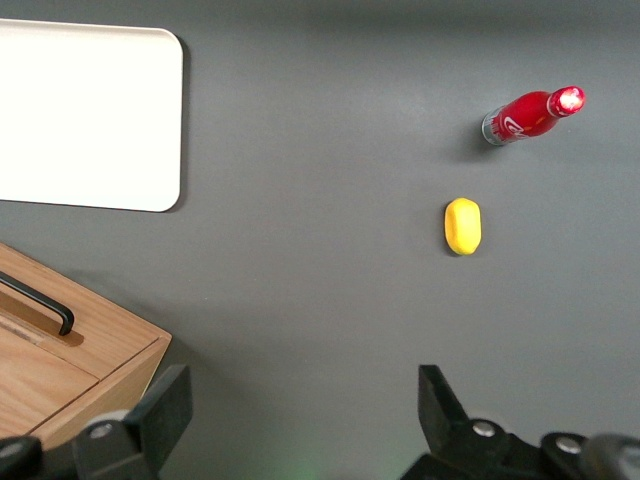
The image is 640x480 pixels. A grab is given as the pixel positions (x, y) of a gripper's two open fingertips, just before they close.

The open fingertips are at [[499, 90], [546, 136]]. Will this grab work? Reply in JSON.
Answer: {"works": false, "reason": "misses"}

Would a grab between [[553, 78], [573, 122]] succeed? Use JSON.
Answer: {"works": true}

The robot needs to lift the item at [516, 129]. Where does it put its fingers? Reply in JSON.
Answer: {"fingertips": [[547, 136], [549, 77]]}

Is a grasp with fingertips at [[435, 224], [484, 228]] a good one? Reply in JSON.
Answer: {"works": true}

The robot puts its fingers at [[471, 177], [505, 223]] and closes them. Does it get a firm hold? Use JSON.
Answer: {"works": false, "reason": "misses"}

